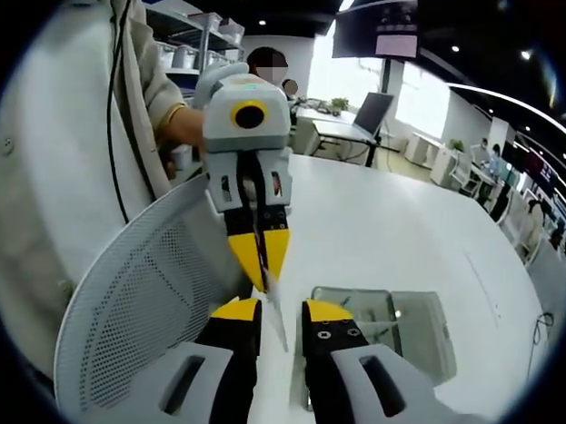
Prompt: Distance of the surface at column 237, row 112 from the lens, in inches? Number only.
Response: 5.0

Prompt: Distance of the surface at column 446, row 185 from the lens, in inches? Number only.
Response: 104.0

Prompt: Distance of the surface at column 160, row 203 from the lens, in inches? Number only.
Response: 7.3

Prompt: Distance of the surface at column 203, row 236 from the lens, in inches? Number only.
Response: 9.6

Prompt: Distance of the surface at column 233, row 285 from the lens, in inches? Number only.
Response: 10.8

Prompt: Distance of the surface at column 150, row 322 from the lens, in inches? Number only.
Response: 5.7

Prompt: What's the camera depth reading for the surface at column 350, row 254, in inches? Number only.
Response: 13.6

